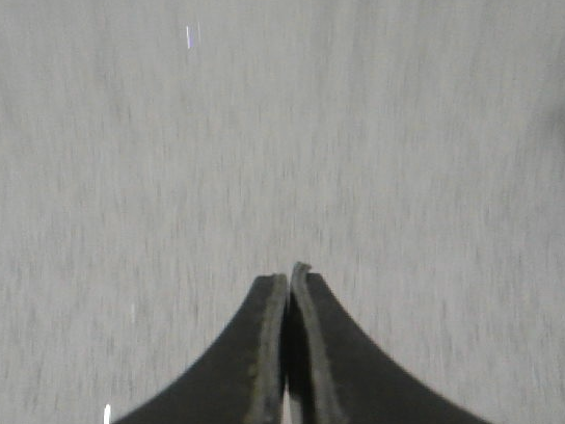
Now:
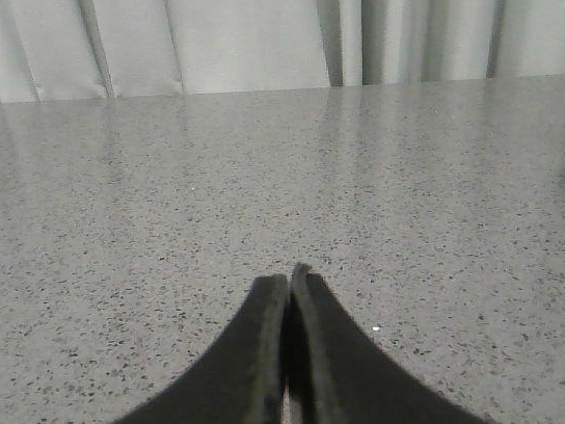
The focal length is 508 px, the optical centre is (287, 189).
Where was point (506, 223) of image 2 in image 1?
[483, 189]
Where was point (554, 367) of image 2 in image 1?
[497, 358]
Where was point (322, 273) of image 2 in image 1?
[316, 253]
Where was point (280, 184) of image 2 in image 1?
[277, 130]
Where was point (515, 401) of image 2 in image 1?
[462, 392]
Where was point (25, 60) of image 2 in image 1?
out of view
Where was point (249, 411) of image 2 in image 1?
on the gripper
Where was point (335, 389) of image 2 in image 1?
on the gripper
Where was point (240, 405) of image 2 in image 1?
on the gripper
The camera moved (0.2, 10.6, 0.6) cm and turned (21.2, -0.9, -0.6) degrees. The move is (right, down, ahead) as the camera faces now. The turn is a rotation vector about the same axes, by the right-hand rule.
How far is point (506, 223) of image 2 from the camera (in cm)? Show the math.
Same point in image 1: (483, 189)
Lens distortion: small
With the camera's turn undone = (483, 189) rotated by (-21.2, 0.9, 0.6) degrees = (506, 389)
Shift in y = 389 − 223 = 166 px
Pixels from centre = 389 − 189 = 200 px
Depth = (focal length × move down − pixels from centre × move ahead) ÷ shift = (508 × 10.6 − 200 × 0.6) ÷ 166 = (5384.8 − 120) ÷ 166 = 5264.8 ÷ 166 = 31.7 cm
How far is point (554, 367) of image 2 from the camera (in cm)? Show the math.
Same point in image 1: (497, 358)
Lens distortion: small
With the camera's turn undone = (497, 358) rotated by (-21.2, 0.9, 0.6) degrees = (554, 615)
Shift in y = 615 − 367 = 248 px
Pixels from centre = 615 − 189 = 426 px
Depth = (focal length × move down − pixels from centre × move ahead) ÷ shift = (508 × 10.6 − 426 × 0.6) ÷ 248 = (5384.8 − 255.6) ÷ 248 = 5129.2 ÷ 248 = 20.7 cm
